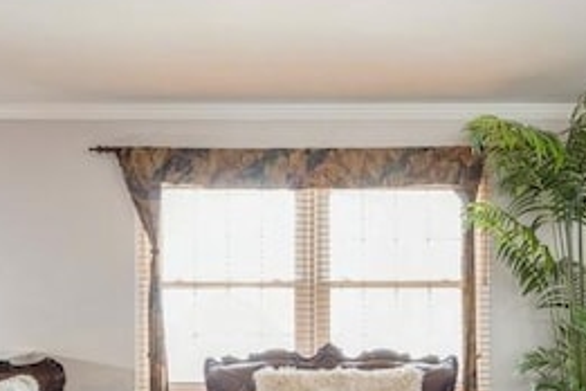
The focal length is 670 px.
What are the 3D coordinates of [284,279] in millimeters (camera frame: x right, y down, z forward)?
(-61, 594, 4575)

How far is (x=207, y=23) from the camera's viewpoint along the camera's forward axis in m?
3.38

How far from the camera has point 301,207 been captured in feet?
15.2

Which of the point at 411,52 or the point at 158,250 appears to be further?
the point at 158,250

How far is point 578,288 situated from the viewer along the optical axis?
419cm

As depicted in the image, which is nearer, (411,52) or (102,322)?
(411,52)

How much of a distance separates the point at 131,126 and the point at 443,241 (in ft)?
7.50

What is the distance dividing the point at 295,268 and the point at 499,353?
1527mm

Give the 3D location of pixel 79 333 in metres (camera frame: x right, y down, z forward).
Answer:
(-1.46, 0.96, 4.51)

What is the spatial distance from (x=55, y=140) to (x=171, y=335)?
1553 mm

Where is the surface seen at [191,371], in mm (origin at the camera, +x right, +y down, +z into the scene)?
(-698, 1225, 4497)

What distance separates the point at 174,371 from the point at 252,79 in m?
2.00

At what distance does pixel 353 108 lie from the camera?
15.3 feet

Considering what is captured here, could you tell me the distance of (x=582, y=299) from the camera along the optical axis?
4112 millimetres

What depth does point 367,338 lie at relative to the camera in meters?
4.51

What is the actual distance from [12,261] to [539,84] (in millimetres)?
3646

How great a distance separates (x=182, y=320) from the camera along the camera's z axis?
179 inches

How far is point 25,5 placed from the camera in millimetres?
3215

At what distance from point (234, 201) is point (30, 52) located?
5.09 ft

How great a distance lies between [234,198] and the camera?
184 inches
